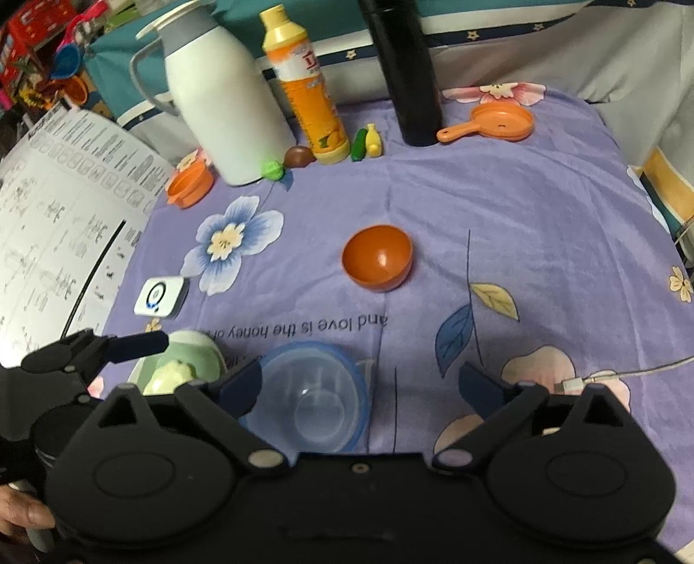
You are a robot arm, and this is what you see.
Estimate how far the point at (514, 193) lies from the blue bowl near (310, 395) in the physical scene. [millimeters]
~299 millimetres
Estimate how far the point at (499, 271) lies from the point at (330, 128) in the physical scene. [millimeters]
~291 millimetres
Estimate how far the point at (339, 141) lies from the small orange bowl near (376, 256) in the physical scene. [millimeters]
~212 millimetres
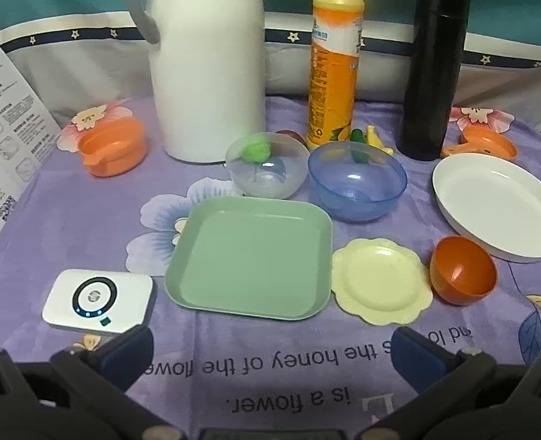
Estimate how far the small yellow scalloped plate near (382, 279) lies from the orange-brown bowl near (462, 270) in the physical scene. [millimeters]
~80 millimetres
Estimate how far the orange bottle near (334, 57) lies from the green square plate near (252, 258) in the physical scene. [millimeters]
~230 millimetres
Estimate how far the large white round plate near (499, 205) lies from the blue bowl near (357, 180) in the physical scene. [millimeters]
~188 millimetres
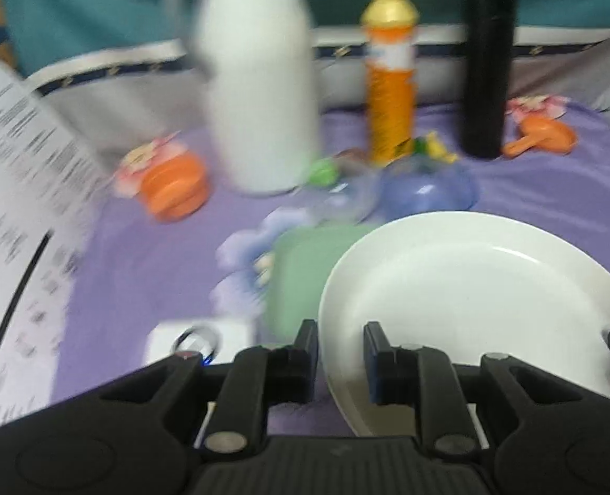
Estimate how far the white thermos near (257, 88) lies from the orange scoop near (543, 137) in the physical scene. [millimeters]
~422 millimetres
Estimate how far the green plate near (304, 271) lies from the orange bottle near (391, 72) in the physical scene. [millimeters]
~231 millimetres
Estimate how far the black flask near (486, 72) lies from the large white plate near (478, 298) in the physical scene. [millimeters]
~348 millimetres
